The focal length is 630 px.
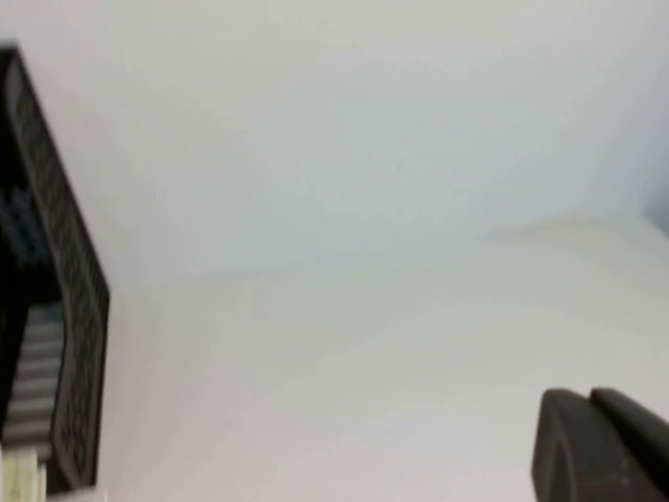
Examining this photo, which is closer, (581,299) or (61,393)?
(61,393)

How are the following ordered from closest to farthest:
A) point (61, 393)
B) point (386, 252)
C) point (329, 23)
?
1. point (61, 393)
2. point (329, 23)
3. point (386, 252)

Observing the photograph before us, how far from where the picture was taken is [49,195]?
0.468 meters

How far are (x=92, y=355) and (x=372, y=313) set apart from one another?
0.251 meters

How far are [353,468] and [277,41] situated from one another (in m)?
0.338

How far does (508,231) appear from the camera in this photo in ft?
2.306

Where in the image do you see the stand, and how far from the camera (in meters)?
(63,304), 0.454 meters

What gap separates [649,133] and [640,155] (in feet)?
0.083

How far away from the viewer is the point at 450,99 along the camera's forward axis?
1.904 ft

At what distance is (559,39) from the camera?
22.44 inches

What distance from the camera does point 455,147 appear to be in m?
0.615

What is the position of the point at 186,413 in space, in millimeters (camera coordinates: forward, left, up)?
(515, 118, -120)

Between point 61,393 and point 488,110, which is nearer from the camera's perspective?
point 61,393

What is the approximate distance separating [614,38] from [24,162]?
506 mm

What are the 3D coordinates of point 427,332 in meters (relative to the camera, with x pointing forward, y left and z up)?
(0.589, -0.088, -0.062)

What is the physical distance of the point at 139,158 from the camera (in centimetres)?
54.4

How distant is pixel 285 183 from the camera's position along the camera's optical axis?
1.950ft

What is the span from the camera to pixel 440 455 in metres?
0.489
